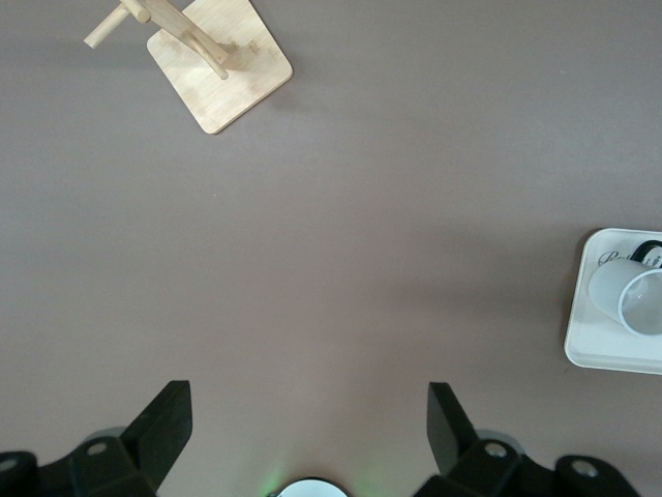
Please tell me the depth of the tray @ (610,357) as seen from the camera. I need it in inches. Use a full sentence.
The tray @ (610,357) has a depth from the camera of 24.5 inches.

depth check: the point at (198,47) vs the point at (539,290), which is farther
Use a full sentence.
For the point at (198,47) versus the point at (539,290), the deeper object is the point at (539,290).

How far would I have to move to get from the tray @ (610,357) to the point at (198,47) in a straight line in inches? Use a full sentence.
The actual distance between the tray @ (610,357) and the point at (198,47) is close to 28.6 inches.

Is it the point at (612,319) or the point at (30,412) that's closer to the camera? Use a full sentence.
When the point at (612,319) and the point at (30,412) are compared by distance to the camera, the closer is the point at (612,319).

